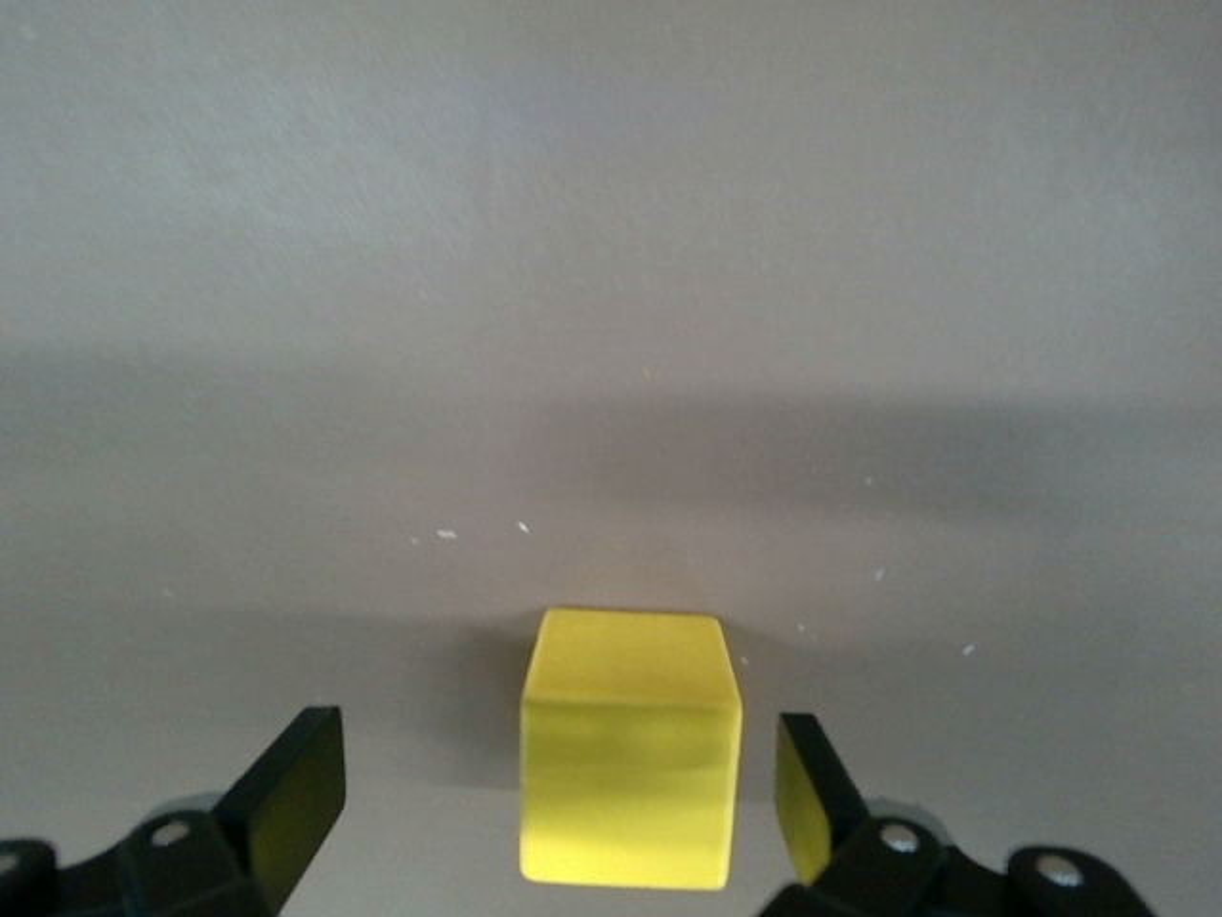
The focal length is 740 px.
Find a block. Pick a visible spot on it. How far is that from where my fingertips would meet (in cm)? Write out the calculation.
Where the fingertips would meet: pixel (567, 730), depth ≈ 16.4 cm
Block: pixel (631, 698), depth ≈ 16.8 cm
Forward = object depth − fingertip depth = 16.8 − 16.4 = 0.4 cm
Right of the fingertips ≈ 1.4 cm
Down from the fingertips ≈ -0.6 cm
Total distance = √(forward² + right² + down²) = √(0.4² + 1.4² + (-0.6)²) = 1.6 cm
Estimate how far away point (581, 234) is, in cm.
19.0
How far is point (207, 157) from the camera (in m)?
0.188
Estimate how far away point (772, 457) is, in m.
0.202
